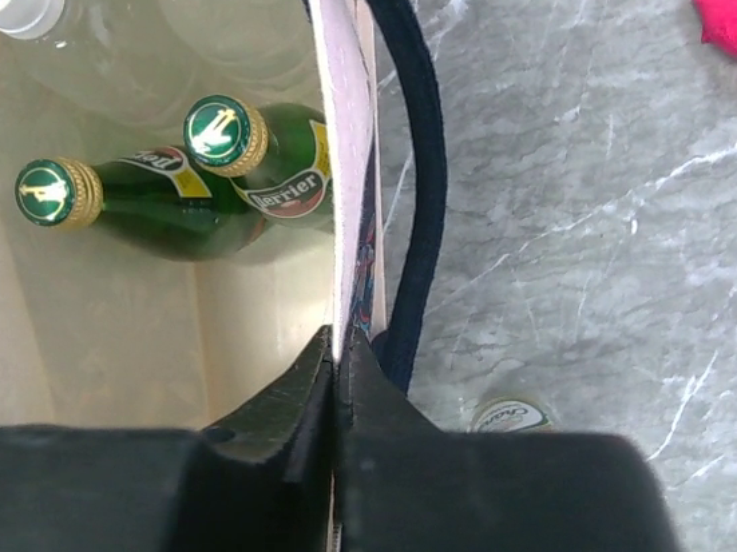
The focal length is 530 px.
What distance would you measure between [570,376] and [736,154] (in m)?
0.178

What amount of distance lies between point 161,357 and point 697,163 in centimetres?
36.8

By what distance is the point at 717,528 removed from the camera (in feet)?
1.184

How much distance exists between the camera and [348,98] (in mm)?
123

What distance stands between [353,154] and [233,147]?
75mm

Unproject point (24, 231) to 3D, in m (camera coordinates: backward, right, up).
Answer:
(-0.232, -0.155, 0.020)

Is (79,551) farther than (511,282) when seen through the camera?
No

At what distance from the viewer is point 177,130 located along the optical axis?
0.900ft

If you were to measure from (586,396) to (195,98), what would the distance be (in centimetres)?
30.9

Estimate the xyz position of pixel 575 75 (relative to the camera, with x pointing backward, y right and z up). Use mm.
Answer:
(-343, 135, 131)

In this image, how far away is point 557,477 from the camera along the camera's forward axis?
3.2cm

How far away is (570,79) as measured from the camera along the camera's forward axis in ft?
1.126

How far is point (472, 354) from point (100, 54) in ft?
0.923

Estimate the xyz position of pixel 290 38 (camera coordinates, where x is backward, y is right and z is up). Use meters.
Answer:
(-0.220, -0.033, 0.101)

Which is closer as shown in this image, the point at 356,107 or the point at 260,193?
the point at 356,107

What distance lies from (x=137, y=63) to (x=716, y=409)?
15.75 inches

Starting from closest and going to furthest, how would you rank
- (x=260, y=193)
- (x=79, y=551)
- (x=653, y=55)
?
(x=79, y=551) < (x=260, y=193) < (x=653, y=55)

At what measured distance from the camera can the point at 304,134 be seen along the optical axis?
23.9cm

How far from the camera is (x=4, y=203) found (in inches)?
8.72

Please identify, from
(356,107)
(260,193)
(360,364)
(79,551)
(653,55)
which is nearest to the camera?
(79,551)

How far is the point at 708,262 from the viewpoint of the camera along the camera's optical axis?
34.5 centimetres

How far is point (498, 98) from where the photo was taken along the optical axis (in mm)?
349

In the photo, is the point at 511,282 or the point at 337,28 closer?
the point at 337,28
